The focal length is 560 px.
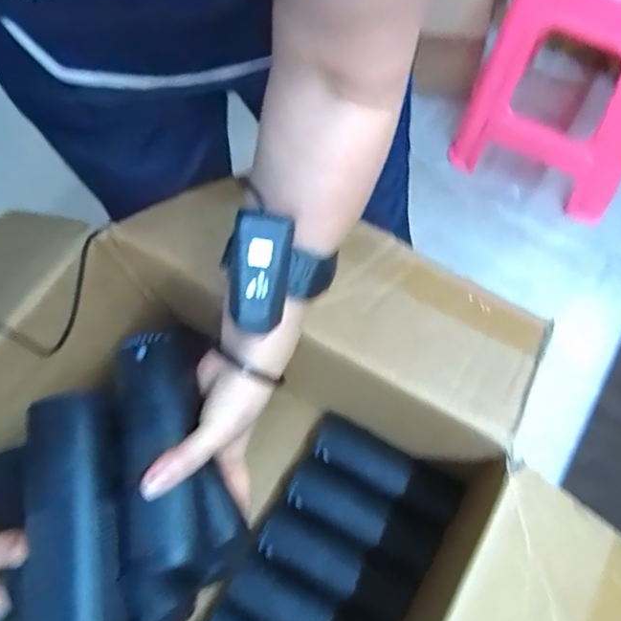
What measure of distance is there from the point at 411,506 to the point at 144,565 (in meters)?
0.289

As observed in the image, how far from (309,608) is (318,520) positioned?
0.083m

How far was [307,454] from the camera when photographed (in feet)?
1.986

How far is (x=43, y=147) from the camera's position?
5.147 feet

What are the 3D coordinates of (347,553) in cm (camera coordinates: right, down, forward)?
(4.0, 24.9, 55.7)

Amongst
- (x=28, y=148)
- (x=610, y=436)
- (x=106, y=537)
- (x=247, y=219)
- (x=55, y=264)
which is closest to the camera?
(x=247, y=219)

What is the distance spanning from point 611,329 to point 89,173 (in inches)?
39.14

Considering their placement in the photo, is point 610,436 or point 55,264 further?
point 610,436

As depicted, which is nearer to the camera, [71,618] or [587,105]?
[71,618]

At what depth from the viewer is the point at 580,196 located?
1159mm

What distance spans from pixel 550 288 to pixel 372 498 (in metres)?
0.780

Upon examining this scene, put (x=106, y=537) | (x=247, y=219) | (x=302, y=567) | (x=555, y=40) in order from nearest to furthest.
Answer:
(x=247, y=219) < (x=106, y=537) < (x=302, y=567) < (x=555, y=40)

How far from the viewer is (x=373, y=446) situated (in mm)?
597

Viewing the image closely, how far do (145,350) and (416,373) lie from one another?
0.202m

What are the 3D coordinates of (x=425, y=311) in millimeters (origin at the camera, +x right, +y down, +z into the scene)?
(106, 2, 498)

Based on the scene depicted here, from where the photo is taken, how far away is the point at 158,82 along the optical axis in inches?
19.26

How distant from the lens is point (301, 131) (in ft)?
1.103

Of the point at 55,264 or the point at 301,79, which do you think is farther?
the point at 55,264

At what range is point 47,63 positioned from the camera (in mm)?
484

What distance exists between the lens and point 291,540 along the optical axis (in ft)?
1.861

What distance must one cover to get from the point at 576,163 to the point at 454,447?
0.807 meters

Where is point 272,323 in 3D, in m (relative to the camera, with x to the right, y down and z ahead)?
(-0.022, 0.009, 0.349)

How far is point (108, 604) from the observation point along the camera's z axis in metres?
0.353
